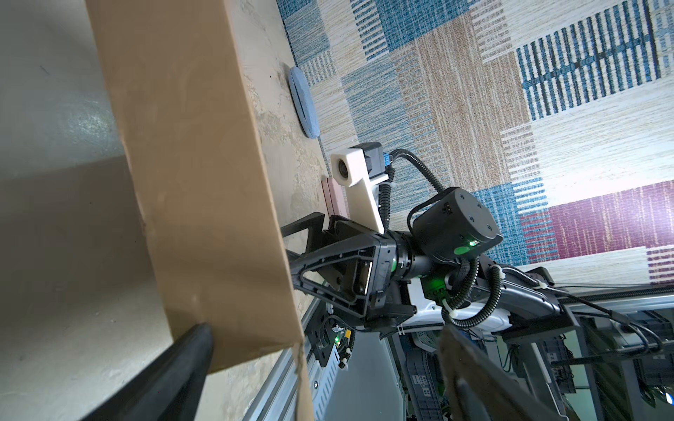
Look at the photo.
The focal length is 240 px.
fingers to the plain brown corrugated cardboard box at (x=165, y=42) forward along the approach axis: 2 in
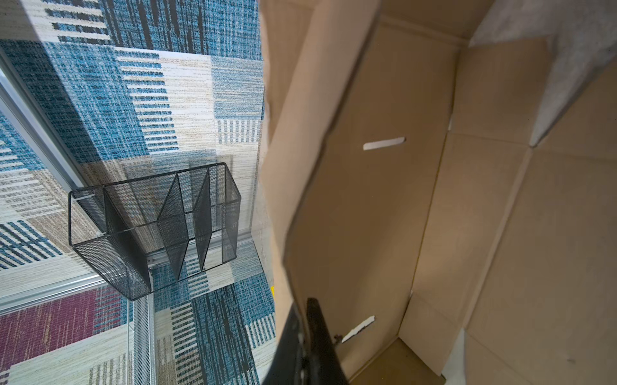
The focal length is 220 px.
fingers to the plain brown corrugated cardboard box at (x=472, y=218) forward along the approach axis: 3 in
